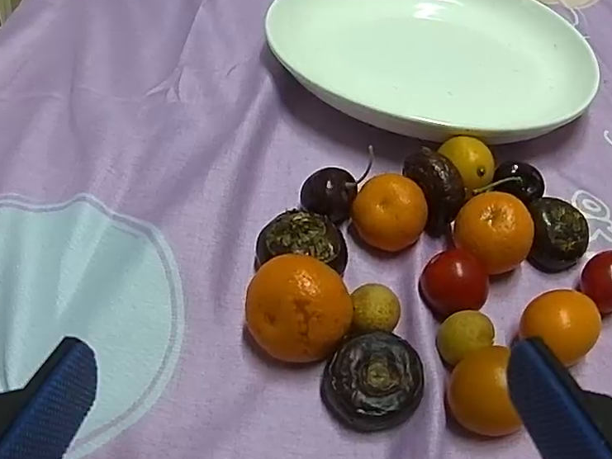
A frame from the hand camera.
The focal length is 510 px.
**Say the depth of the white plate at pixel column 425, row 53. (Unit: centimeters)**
38

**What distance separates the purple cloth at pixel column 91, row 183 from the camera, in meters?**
0.29

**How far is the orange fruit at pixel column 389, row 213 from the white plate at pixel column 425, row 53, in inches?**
8

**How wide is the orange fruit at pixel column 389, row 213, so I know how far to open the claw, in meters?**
0.04

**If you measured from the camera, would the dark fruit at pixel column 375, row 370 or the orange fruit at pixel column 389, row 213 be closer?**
dark fruit

